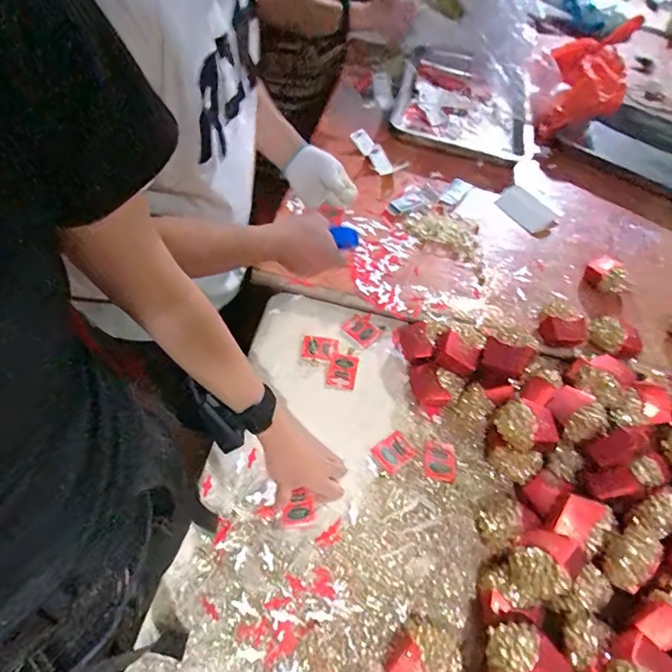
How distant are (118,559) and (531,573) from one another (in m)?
0.459

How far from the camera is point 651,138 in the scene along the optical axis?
1470 millimetres

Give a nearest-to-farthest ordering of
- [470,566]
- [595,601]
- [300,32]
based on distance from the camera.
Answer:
[595,601]
[470,566]
[300,32]

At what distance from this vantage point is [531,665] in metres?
0.498

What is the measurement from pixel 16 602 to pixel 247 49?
0.687 meters

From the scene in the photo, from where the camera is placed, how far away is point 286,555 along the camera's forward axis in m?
0.606

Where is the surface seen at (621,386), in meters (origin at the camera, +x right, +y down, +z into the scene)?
(0.445, 0.078, 0.748)

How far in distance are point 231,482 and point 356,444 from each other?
18.4 cm

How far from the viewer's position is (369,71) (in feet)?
4.689

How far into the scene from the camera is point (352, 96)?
140.6 centimetres

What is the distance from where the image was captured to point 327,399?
737 millimetres

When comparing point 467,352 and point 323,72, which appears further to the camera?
point 323,72

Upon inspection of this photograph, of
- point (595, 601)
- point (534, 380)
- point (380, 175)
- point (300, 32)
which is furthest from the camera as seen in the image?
point (300, 32)

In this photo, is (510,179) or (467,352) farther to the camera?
(510,179)

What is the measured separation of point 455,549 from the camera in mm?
631

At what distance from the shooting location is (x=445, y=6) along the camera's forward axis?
5.667 feet

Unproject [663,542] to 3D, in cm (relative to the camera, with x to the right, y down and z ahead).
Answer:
(40.5, 25.5, 59.3)

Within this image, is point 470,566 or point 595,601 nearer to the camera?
point 595,601

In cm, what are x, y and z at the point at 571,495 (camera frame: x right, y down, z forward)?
(30.5, 20.7, 62.2)

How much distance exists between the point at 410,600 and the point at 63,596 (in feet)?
1.372

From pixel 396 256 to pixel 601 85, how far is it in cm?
109.6

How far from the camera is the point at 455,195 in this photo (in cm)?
109.4

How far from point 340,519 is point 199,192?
0.466 metres
